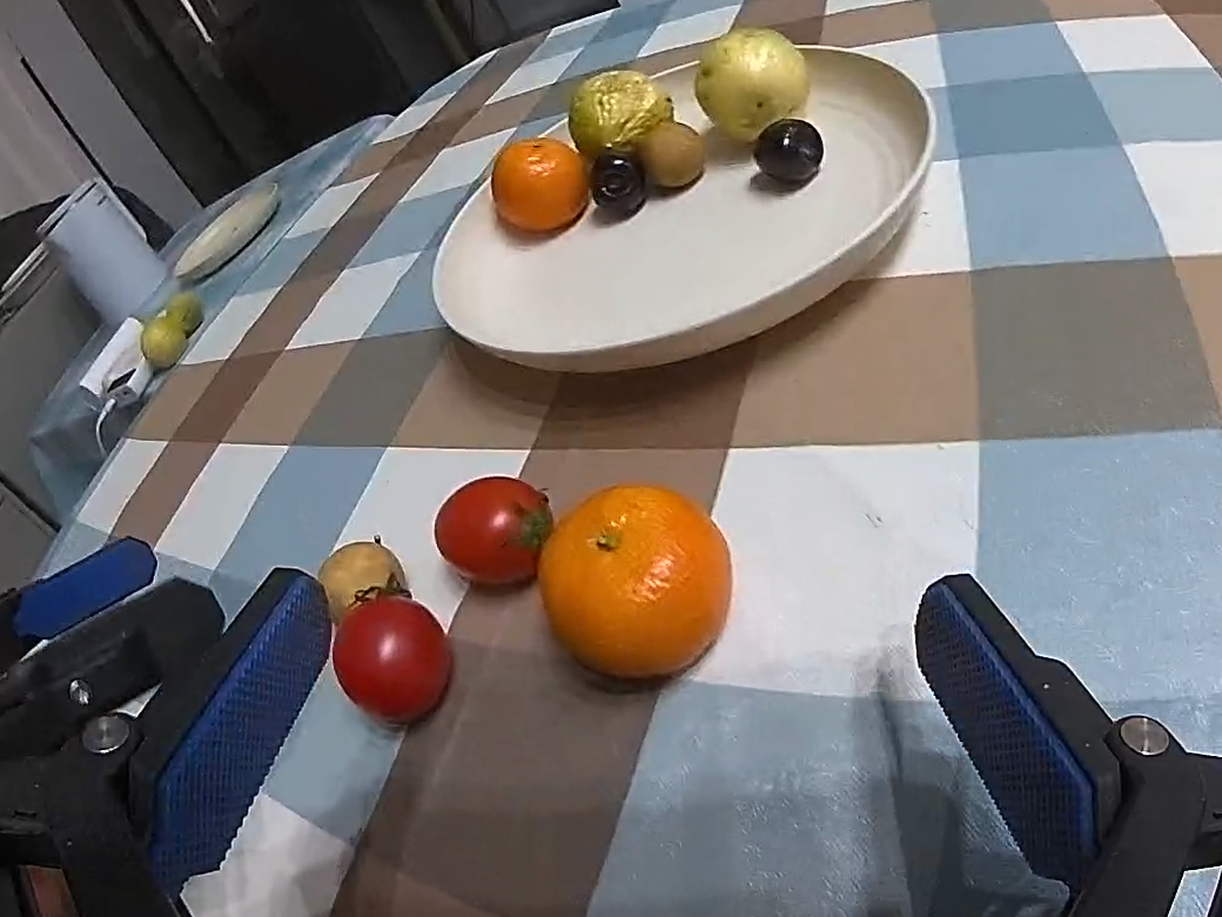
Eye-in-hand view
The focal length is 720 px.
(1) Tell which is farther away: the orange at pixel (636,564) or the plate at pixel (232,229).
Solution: The plate
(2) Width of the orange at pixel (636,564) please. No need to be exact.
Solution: 40 mm
